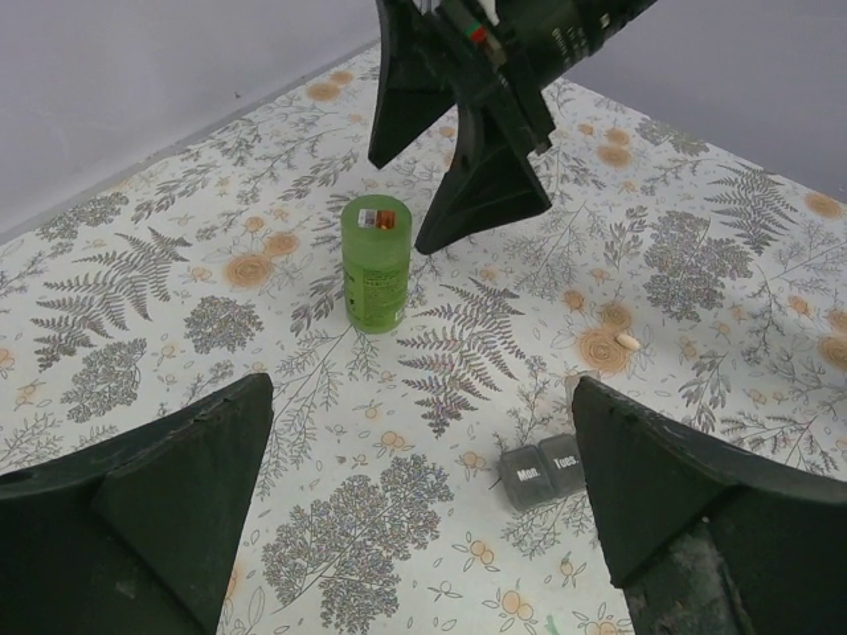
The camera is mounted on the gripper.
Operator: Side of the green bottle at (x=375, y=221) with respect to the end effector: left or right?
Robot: Left.
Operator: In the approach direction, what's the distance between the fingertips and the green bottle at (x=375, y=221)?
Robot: 19.9 cm.
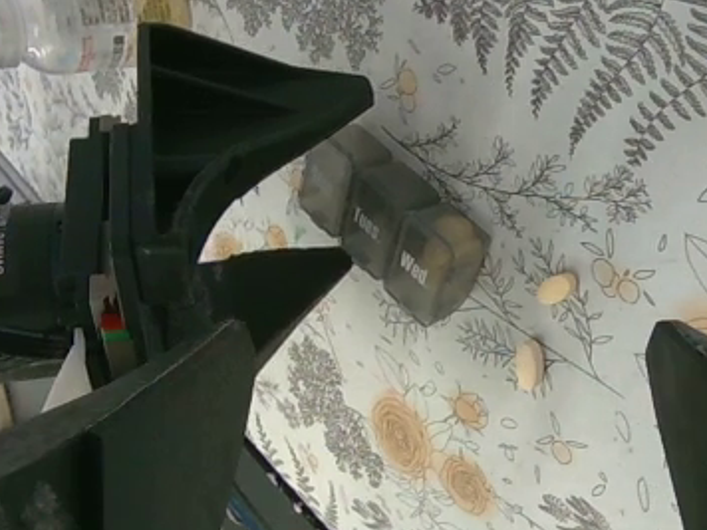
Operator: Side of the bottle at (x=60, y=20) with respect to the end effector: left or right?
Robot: Left.
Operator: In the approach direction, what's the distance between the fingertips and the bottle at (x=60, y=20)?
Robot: 22.6 cm.
